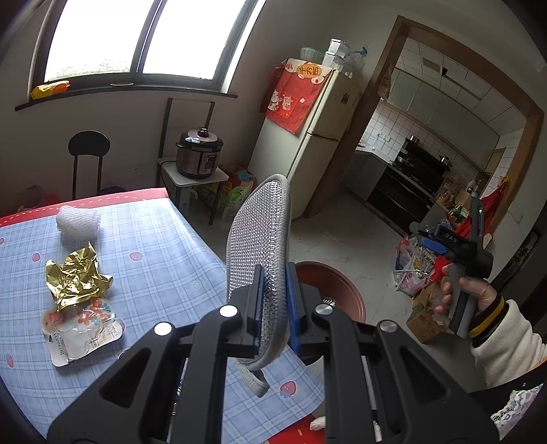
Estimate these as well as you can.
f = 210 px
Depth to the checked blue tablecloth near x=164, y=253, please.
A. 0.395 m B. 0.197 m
A
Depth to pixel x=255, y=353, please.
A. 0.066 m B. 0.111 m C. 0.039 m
A
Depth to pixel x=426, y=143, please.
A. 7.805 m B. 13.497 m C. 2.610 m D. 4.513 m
C
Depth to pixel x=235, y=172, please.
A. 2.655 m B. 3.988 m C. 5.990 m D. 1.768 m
D
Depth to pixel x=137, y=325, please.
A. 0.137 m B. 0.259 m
B
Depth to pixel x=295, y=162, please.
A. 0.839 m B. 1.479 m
B
